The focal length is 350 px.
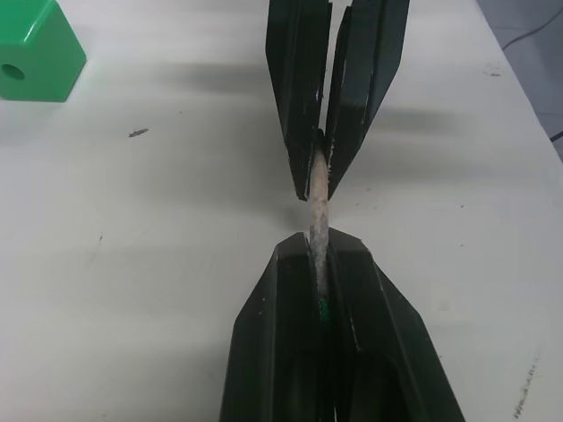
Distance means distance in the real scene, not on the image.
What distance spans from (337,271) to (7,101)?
16.1 cm

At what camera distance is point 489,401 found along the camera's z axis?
0.090 metres

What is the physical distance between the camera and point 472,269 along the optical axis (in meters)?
0.108

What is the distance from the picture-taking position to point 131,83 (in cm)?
15.4

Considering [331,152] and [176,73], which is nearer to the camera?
[331,152]

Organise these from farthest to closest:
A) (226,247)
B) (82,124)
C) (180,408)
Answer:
(82,124) → (226,247) → (180,408)

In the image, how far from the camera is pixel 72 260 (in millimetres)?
110

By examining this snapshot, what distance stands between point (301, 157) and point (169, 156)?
6.1 centimetres

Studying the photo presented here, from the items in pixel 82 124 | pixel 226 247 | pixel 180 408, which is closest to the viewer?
pixel 180 408

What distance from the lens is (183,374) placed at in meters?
0.093

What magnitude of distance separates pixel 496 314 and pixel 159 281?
3.90 inches

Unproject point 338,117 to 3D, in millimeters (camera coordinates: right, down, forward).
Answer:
(14, -23, 88)

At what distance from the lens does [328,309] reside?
73 millimetres

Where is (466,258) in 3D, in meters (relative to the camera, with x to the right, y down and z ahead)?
(0.058, 0.015, 0.110)

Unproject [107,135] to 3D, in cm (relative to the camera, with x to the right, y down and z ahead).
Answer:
(-6.8, -3.0, 13.8)

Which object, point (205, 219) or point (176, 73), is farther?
point (176, 73)

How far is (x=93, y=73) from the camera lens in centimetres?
15.8

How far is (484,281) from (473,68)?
10.4cm

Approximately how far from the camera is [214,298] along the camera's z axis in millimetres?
103

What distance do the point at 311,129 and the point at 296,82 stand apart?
0.47 inches

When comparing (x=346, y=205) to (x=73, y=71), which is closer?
(x=346, y=205)

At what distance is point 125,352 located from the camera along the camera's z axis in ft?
0.314

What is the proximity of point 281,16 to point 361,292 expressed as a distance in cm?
6.8
